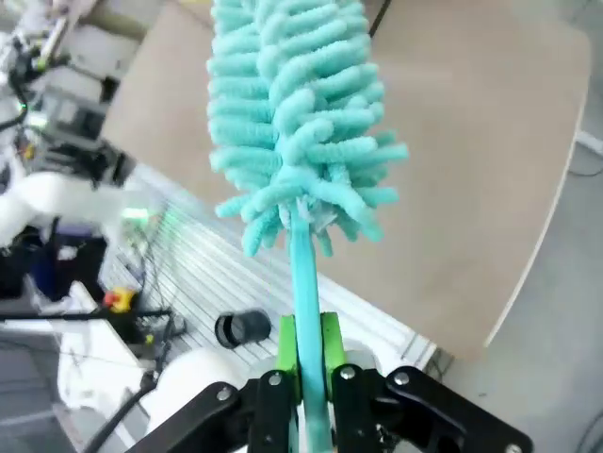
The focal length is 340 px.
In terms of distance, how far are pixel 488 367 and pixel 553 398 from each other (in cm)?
35.8

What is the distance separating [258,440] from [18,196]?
89.5 cm

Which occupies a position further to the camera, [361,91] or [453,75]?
[453,75]

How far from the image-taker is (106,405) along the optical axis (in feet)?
2.938

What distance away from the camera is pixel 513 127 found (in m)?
0.423

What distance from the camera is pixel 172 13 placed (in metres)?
0.895

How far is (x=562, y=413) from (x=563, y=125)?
1341 mm

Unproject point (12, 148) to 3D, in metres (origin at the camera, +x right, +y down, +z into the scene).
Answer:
(-2.207, -0.686, 1.958)

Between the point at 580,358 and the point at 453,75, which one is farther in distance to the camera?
the point at 580,358

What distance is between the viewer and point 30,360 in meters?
2.532

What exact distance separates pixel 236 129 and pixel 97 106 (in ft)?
8.696

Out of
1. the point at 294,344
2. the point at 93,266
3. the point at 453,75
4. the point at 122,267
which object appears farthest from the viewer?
the point at 93,266

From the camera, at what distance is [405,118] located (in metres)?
0.532

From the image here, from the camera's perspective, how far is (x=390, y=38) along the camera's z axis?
1.811 feet

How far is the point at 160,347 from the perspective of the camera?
0.886 m

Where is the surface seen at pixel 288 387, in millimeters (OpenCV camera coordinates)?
(-2, 49, 104)

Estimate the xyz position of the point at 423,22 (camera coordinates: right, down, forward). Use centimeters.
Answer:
(23.4, -39.1, 51.2)

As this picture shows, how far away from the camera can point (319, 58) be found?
121 mm

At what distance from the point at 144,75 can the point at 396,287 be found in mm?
954

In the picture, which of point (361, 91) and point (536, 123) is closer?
point (361, 91)

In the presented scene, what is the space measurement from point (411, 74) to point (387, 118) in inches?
3.65

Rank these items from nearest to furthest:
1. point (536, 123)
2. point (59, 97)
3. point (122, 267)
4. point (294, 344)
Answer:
point (294, 344), point (536, 123), point (122, 267), point (59, 97)

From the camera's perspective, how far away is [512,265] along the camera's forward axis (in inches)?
16.52
